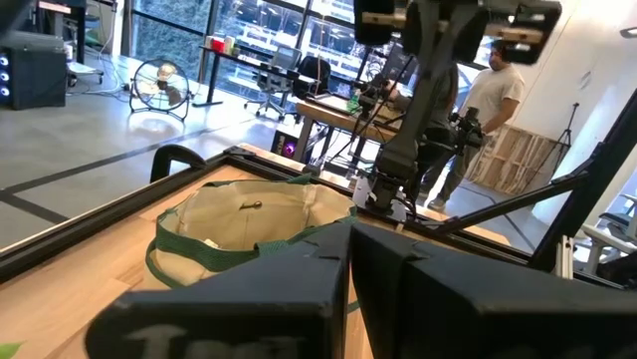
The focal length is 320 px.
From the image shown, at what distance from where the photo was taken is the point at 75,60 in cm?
378.9

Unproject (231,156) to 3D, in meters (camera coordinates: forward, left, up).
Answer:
(0.754, 0.208, 0.062)

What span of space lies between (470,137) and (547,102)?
326.8 centimetres

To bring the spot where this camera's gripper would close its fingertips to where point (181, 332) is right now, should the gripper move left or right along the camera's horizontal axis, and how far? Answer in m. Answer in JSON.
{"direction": "left", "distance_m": 0.025}

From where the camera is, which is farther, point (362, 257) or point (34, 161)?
point (34, 161)

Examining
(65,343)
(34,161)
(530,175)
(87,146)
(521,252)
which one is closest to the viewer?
(65,343)

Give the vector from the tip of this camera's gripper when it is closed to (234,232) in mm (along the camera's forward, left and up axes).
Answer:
(246, 105, -36)

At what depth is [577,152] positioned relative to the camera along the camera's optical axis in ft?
13.166

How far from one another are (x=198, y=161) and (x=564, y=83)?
485.1cm

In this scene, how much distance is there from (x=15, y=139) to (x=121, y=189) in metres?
0.945

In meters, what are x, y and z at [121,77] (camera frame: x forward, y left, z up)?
(4.097, 2.548, 1.351)

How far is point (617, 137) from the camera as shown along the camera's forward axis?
1.905ft

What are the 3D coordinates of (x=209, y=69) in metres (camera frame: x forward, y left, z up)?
(4.718, 1.631, 1.664)

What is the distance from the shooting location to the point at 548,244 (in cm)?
66.3

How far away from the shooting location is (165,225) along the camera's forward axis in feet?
0.806

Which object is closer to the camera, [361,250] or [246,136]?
[361,250]

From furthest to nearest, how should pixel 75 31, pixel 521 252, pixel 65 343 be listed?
pixel 75 31, pixel 521 252, pixel 65 343

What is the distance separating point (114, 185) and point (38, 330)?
6.973ft

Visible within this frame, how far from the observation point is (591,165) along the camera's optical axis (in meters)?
0.602

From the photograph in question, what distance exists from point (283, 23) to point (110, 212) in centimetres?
451.7

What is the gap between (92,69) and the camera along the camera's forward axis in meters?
3.696

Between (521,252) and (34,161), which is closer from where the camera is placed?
(521,252)

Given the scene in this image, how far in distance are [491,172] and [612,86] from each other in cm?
170.1

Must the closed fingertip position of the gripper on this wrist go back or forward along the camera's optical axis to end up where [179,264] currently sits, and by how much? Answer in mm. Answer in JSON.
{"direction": "forward", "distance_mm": 125}

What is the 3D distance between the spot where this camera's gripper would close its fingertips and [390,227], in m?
0.599

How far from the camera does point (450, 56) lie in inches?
11.37

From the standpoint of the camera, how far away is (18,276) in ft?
1.047
